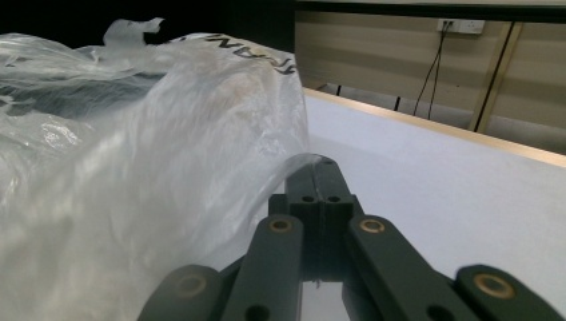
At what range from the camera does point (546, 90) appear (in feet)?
3.873

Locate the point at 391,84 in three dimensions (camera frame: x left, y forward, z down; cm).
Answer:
(-59.1, 156.7, -40.7)

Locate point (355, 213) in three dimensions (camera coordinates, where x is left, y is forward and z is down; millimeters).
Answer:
(-21, 84, 15)

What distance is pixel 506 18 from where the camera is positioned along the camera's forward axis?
0.873 m

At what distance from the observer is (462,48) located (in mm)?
1290

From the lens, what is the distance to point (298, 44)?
182.0 cm

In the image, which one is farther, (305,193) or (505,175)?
(505,175)

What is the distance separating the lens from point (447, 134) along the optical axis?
45.7cm

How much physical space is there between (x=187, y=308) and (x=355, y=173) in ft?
1.112

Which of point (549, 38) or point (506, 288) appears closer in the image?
point (506, 288)

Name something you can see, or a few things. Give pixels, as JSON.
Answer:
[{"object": "bag", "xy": [134, 166]}]

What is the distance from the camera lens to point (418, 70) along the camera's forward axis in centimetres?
144.1

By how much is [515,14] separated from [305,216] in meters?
1.128

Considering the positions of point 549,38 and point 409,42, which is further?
point 409,42

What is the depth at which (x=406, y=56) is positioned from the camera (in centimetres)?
144.6

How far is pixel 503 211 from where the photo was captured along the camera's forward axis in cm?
29.7

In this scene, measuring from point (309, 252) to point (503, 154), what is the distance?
1.343 ft

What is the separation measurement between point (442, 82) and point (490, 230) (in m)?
1.341
